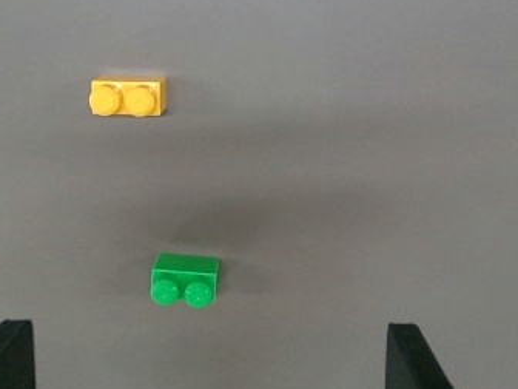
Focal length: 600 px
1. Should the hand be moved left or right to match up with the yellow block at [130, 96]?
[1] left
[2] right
1
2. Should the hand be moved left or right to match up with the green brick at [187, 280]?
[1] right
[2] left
2
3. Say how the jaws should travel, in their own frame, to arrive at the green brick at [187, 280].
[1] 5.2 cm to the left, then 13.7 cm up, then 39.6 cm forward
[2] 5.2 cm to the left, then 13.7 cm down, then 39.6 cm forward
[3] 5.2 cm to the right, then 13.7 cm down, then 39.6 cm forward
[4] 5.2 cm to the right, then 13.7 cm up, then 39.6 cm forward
2
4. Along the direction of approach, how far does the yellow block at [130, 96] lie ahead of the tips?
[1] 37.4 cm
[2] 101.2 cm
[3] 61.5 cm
1
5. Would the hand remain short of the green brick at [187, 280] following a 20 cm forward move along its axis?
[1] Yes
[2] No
1
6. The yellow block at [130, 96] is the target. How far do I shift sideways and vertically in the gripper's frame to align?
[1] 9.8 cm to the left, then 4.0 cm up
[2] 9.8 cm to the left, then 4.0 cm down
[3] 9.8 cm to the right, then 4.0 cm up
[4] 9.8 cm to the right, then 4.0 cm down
1
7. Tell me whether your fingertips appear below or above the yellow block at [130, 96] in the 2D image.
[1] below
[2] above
1
